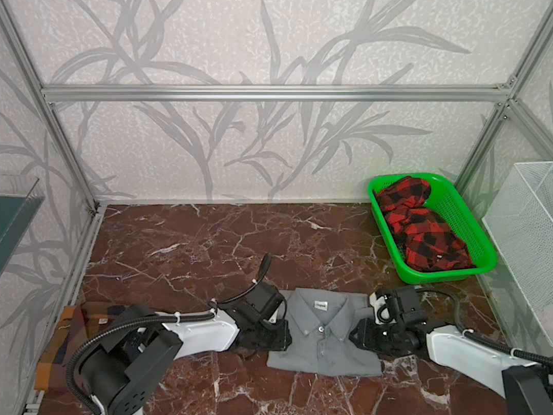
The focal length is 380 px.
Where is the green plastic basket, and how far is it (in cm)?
(444, 200), 118.2 cm
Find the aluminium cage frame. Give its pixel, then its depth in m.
(52, 95), 0.962 m
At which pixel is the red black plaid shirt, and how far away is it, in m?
(426, 242), 1.067 m
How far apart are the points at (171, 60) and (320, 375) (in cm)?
84.1
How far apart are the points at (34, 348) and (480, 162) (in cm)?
135.3
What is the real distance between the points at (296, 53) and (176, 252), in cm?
63.4
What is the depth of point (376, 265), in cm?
109.1
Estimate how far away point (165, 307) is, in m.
0.999
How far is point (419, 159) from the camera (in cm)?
117.6
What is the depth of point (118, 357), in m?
0.503
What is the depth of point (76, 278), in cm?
109.1
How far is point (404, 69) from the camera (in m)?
0.954
